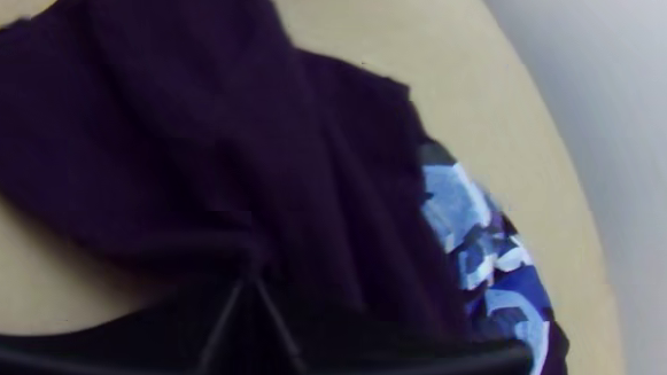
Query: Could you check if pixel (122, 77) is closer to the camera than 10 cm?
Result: no
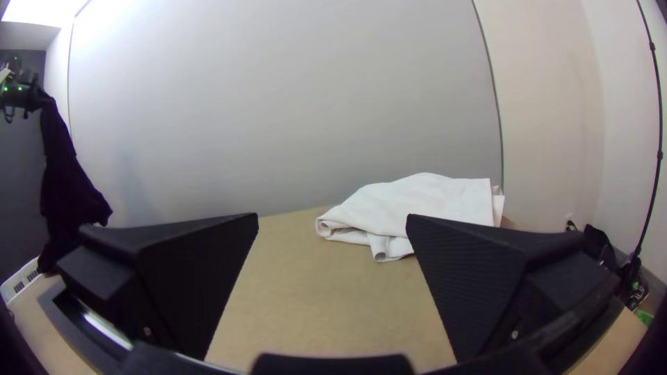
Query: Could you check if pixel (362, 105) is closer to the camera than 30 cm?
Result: no
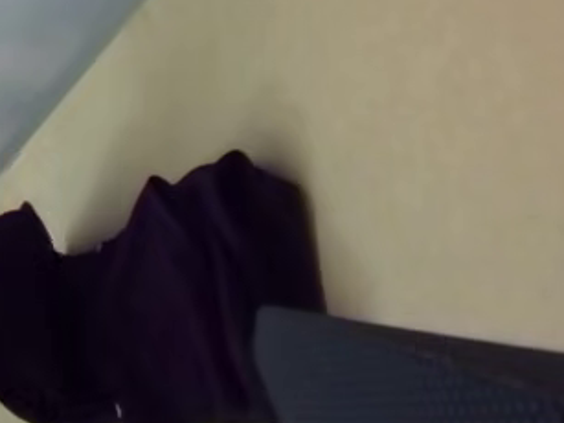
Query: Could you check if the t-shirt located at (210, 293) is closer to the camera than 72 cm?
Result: yes
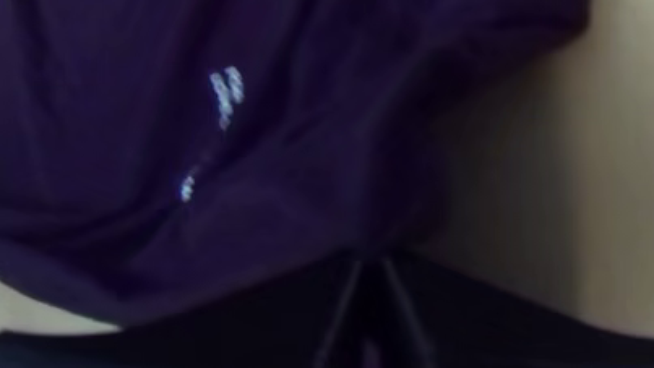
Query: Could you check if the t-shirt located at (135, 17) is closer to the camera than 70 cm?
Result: yes
